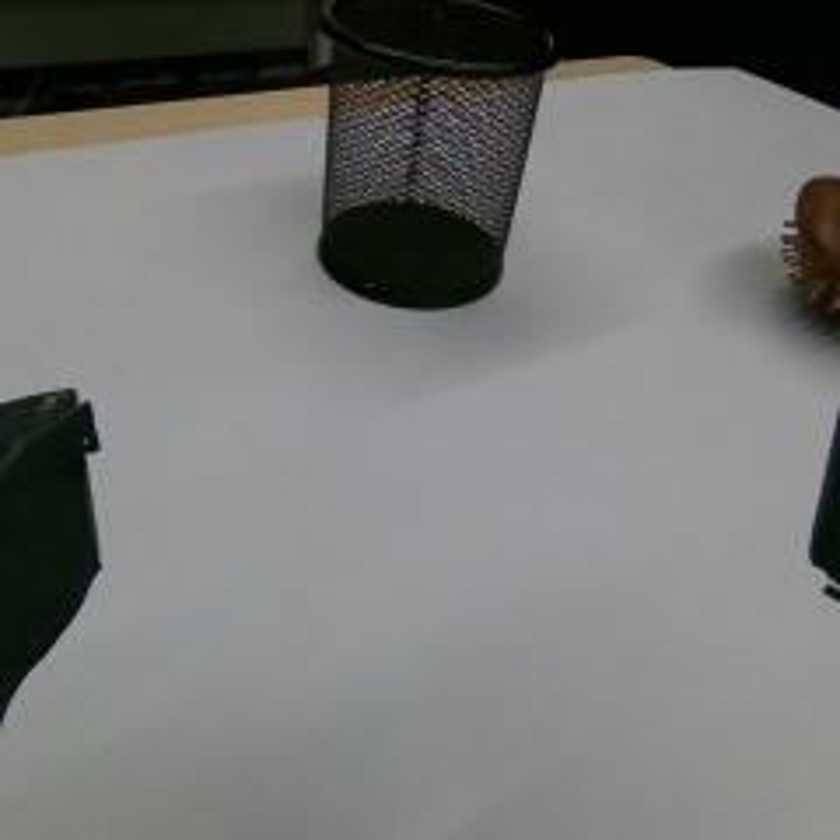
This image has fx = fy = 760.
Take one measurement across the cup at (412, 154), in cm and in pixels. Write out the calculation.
Actual size ≈ 7.7 cm
Opposite edges: (327, 154), (526, 154)
Size in the image = 526 − 327 = 199 px
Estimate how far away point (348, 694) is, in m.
0.187
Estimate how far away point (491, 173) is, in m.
0.286
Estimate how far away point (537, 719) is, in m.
0.188
